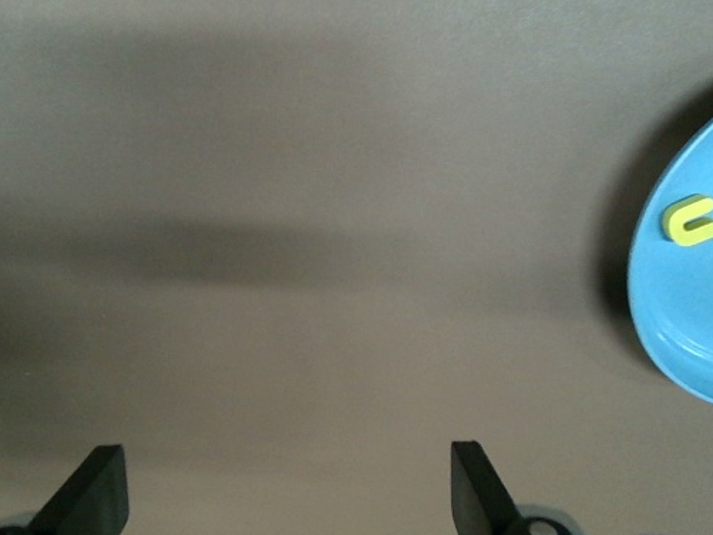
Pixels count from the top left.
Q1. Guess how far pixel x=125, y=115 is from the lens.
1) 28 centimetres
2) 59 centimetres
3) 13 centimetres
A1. 1

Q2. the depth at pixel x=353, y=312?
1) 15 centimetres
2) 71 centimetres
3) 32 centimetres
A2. 3

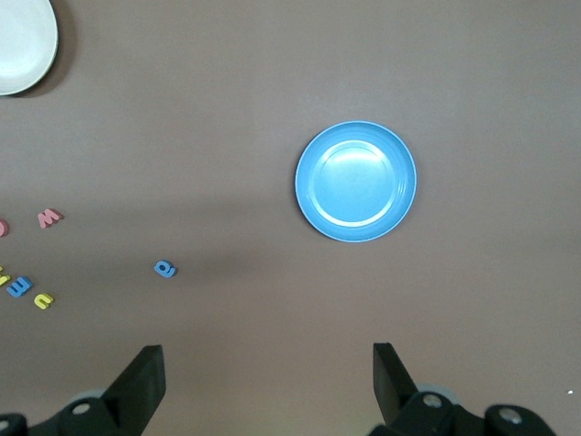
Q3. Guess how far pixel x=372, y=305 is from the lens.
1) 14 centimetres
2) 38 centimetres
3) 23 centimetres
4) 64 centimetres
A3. 4

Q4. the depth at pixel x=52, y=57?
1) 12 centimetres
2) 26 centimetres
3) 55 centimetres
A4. 3

